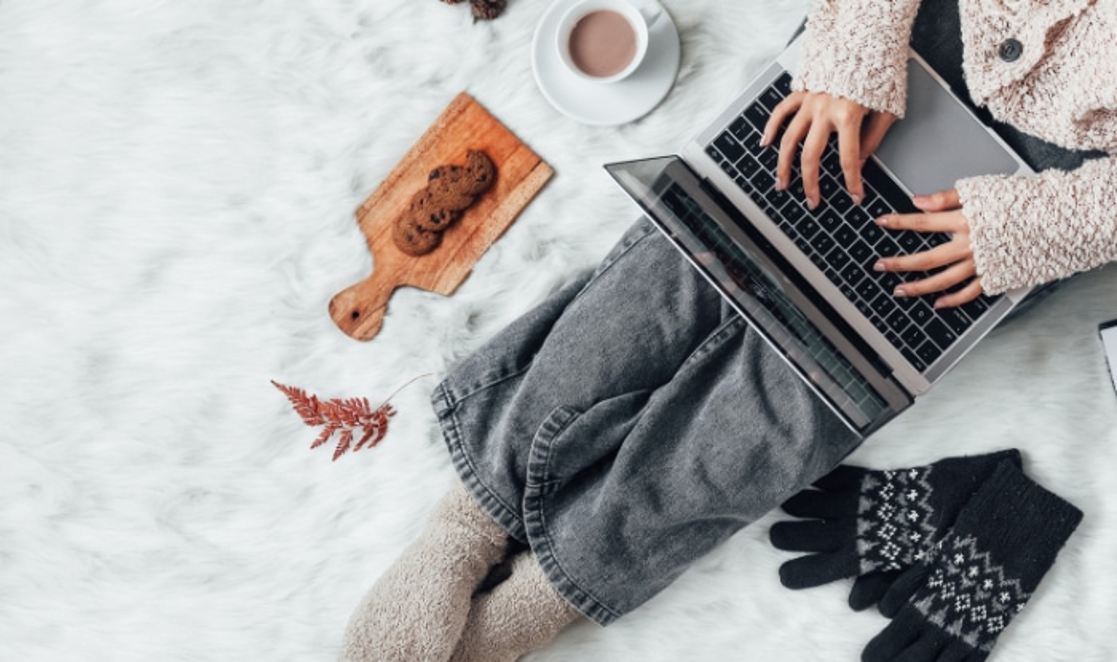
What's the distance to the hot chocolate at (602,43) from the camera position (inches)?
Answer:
~54.3 inches.
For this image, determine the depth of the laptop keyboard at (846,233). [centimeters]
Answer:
~123.6 centimeters.
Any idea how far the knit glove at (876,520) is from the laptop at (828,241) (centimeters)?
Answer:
~30.3 centimeters.
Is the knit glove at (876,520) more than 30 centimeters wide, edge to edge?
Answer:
Nope.
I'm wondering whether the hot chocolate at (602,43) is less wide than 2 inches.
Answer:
Nope.
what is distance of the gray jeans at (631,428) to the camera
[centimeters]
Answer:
~135.8 centimeters.
